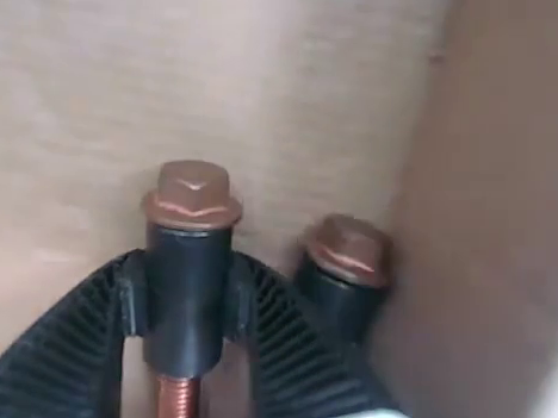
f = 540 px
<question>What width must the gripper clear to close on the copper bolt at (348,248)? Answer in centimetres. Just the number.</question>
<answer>1.8</answer>
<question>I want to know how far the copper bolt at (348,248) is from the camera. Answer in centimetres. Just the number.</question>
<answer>12.2</answer>
